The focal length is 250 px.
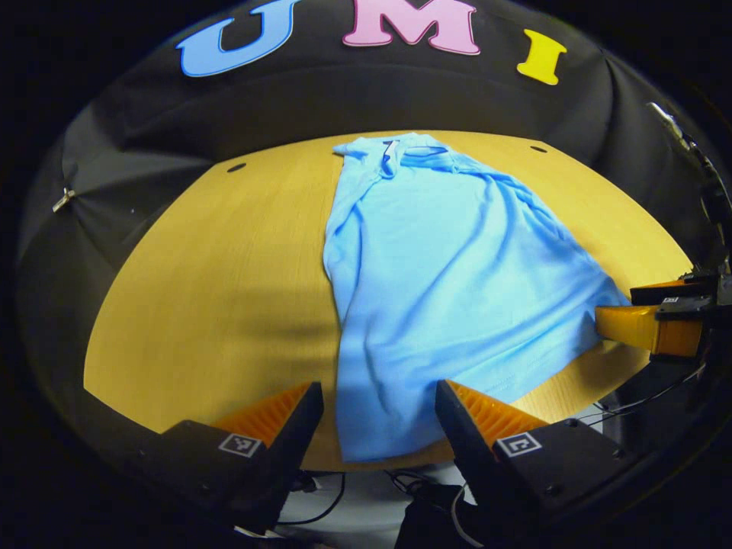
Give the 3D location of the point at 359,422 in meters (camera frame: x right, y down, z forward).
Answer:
(-0.006, 0.103, 0.127)

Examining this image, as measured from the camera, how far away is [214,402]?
13.9cm

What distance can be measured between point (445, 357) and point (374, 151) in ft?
1.335

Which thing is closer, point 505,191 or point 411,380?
point 411,380

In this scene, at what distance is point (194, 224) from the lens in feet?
1.088

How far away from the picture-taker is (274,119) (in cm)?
49.0

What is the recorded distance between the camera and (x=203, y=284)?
231 mm

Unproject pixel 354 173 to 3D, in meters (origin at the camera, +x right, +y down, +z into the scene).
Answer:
(-0.019, -0.176, 0.351)

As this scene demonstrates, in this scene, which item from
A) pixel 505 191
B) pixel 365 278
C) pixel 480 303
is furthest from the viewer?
pixel 505 191

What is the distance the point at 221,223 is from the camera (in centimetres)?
31.5

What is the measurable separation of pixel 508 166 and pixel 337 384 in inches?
19.46

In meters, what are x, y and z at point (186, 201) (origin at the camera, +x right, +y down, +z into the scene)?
(-0.408, -0.186, 0.421)

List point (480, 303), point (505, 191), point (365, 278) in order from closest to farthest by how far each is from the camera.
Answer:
point (480, 303) → point (365, 278) → point (505, 191)

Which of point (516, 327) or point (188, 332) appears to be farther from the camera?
point (188, 332)

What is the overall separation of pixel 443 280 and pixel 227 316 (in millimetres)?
193

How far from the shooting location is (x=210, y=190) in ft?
1.425

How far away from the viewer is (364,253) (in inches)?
9.01

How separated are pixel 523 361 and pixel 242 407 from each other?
208 millimetres

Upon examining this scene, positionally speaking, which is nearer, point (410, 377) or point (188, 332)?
point (410, 377)

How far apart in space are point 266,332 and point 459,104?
2.402ft

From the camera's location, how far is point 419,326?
6.64 inches

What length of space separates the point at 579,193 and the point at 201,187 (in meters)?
0.822

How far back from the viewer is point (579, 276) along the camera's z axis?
0.565 ft
